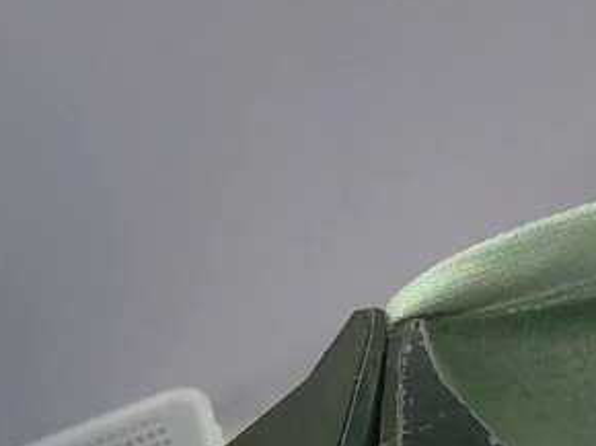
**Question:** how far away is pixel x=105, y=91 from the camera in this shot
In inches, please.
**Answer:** Looking through the camera, pixel x=105, y=91 is about 25.4 in away.

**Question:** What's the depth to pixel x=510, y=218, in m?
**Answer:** Pixel x=510, y=218 sits 0.804 m from the camera.

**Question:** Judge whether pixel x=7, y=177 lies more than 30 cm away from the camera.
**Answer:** Yes

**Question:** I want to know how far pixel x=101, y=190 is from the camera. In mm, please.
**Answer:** The camera sees pixel x=101, y=190 at a depth of 688 mm.

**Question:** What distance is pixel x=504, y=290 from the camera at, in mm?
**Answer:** Measured from the camera, pixel x=504, y=290 is 163 mm away.

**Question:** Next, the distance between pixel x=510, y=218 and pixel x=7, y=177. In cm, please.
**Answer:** Measured point to point, pixel x=510, y=218 and pixel x=7, y=177 are 46.3 cm apart.

